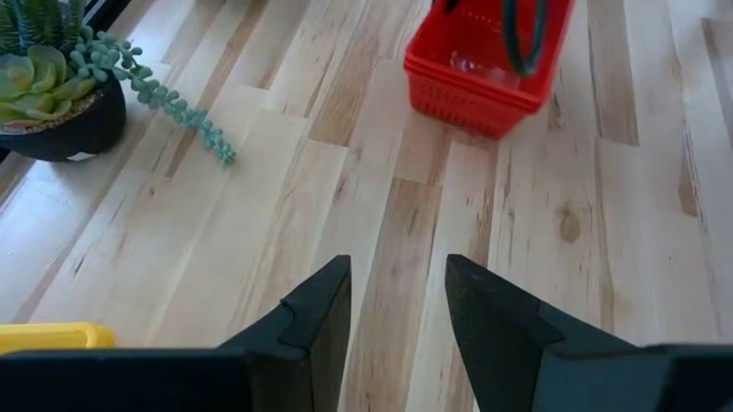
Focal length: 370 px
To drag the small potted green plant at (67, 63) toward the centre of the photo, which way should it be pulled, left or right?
right
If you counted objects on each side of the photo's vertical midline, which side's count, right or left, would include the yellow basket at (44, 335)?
left
